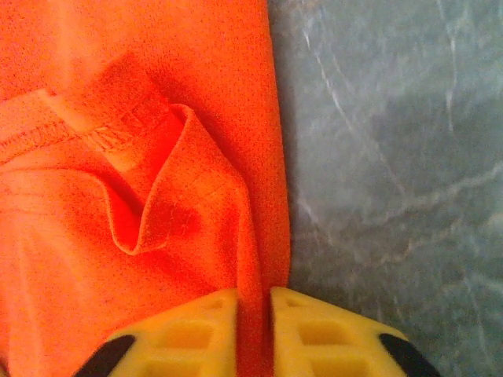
[request] Estimate the left/right move needed to align the gripper with the orange cloth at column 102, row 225.
[reply] 5.6cm to the left.
[request] How far in front of the tool tip does the orange cloth sit along the gripper's axis, ignoring sideways offset?
[reply] 2.5cm.
